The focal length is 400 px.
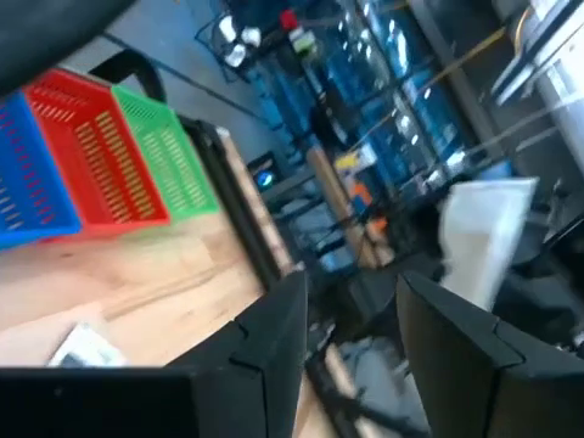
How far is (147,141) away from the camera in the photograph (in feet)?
1.732

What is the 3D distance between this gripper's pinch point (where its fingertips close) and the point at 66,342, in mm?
281

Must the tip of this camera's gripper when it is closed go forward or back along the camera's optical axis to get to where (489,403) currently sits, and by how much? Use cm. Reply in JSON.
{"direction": "back", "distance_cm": 4.9}

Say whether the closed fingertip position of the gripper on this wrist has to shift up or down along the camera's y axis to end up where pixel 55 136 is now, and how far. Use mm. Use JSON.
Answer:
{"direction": "up", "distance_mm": 99}

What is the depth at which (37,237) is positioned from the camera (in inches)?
10.22

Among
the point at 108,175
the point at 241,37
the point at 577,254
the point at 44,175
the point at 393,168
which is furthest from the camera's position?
the point at 393,168

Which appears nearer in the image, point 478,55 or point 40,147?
point 40,147

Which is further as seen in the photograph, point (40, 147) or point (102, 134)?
point (102, 134)

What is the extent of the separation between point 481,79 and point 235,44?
274.7 centimetres

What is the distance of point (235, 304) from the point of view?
0.549 m

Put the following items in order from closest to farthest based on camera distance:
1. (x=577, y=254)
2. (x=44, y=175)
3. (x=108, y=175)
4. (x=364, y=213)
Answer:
(x=577, y=254)
(x=44, y=175)
(x=108, y=175)
(x=364, y=213)

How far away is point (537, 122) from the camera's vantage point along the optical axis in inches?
164.19

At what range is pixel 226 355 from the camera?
0.202 feet

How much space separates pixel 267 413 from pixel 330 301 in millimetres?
592

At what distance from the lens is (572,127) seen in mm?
3897

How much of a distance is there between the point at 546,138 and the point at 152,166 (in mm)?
4797

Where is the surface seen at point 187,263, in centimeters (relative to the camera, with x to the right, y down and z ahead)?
(-12.8, 5.6, 50.0)

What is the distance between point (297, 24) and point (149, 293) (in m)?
4.340

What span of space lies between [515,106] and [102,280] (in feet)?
15.930

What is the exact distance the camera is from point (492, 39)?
4346 mm

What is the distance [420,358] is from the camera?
0.087 m

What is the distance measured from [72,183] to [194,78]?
127.62 inches

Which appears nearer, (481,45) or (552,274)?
(552,274)

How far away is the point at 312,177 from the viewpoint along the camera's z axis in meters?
1.928

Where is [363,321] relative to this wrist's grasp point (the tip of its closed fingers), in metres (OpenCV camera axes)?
(0.094, 0.141, 0.499)

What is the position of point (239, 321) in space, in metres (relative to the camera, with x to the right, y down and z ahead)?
(-0.010, 0.019, 0.074)

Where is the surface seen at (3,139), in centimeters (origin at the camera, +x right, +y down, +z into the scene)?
(-21.3, -5.9, 30.5)
